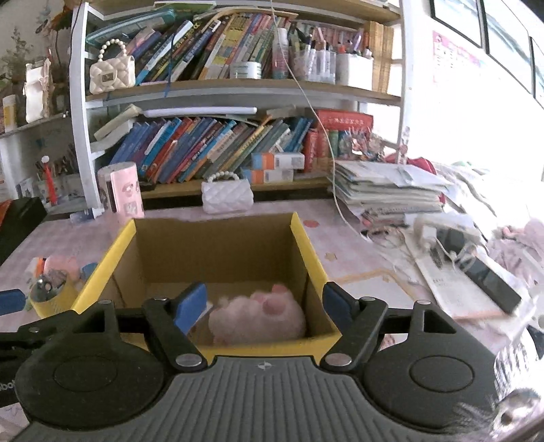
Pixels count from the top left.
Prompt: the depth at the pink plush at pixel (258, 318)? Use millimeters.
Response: 244

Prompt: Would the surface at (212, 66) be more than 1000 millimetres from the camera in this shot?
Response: No

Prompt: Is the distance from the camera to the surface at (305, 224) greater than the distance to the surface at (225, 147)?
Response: No

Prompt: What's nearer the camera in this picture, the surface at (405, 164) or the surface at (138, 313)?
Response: surface at (138, 313)

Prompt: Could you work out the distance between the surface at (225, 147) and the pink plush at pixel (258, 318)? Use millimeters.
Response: 575

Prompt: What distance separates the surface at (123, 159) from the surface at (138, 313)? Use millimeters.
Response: 717

